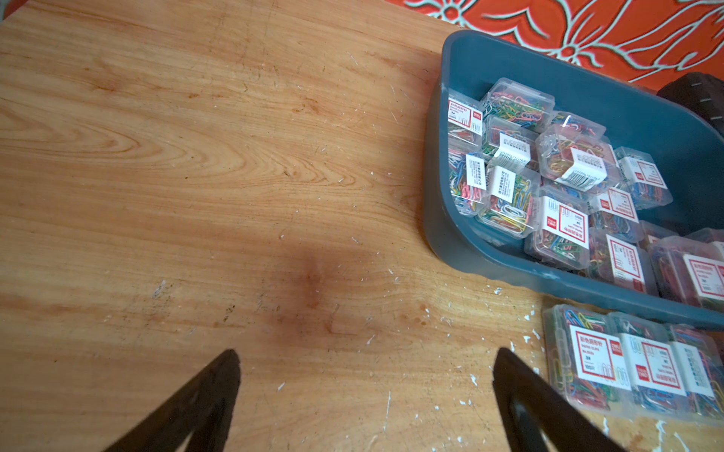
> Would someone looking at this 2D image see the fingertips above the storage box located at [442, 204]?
Nope.
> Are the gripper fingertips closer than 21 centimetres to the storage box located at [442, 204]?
Yep.
